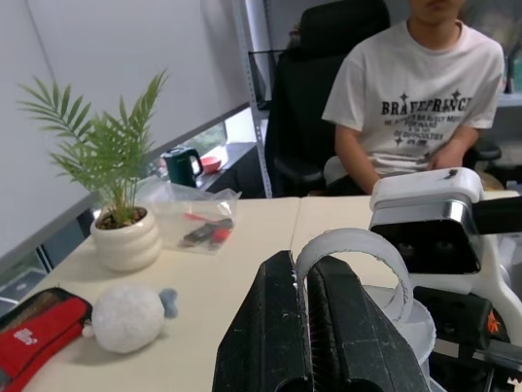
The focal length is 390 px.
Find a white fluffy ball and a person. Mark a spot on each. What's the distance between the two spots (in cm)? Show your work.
White fluffy ball: pixel (128, 317), depth ≈ 40.3 cm
Person: pixel (418, 88), depth ≈ 104.9 cm
Gap in the image plane ≈ 75.8 cm
Depth gap = 104.9 - 40.3 = 64.6 cm
Straight-line distance = √(gap in the image plane² + depth gap²) = √(75.8² + 64.6²) = 99.6 cm
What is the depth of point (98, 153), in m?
0.49
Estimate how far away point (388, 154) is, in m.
1.14
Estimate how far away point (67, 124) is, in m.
0.48
